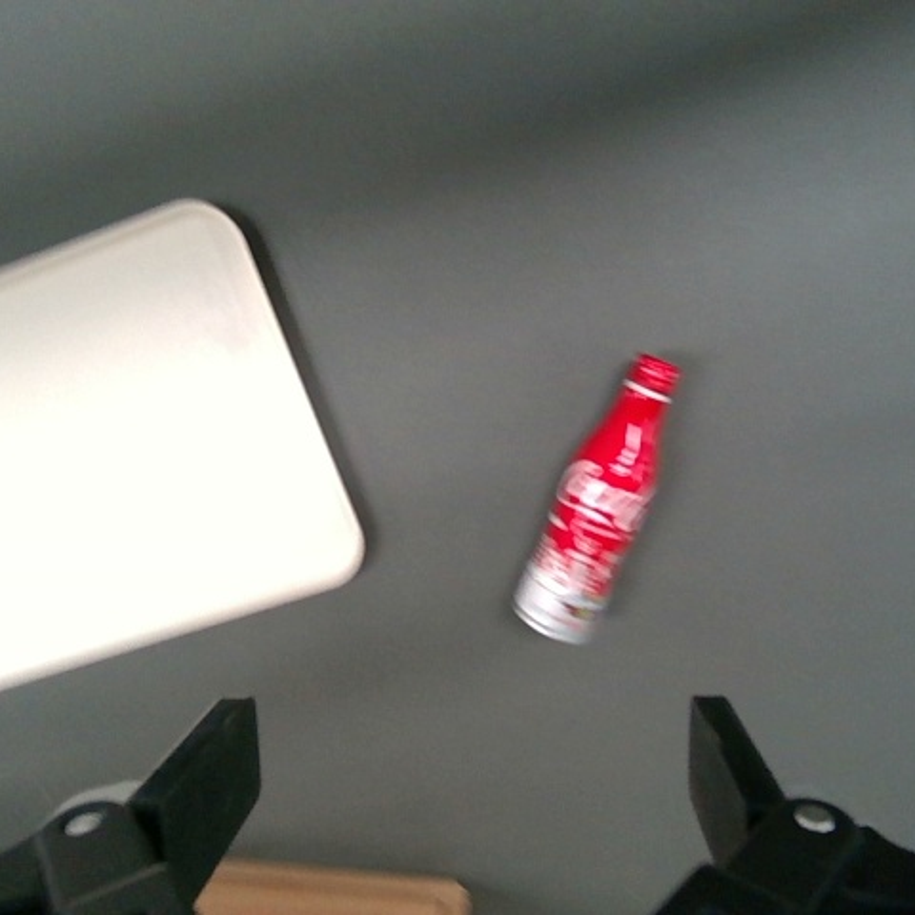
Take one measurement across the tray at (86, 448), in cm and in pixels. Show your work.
Actual span ≈ 27.8 cm
Edge pixels: (22, 262), (140, 644)
Span in pixels = sqrt((140 - 22)^2 + (644 - 262)^2) = 400 px
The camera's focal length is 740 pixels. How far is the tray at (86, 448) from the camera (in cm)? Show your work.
Depth = focal length * actual span / span in pixels = 740 * 27.8 / 400 = 51.4 cm
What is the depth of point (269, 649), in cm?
53.6
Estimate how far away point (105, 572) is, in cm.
52.7
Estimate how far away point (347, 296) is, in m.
0.48
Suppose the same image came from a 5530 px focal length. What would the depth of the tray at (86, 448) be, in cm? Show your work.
Depth = focal length * actual span / span in pixels = 5530 * 27.8 / 400 = 384.3 cm
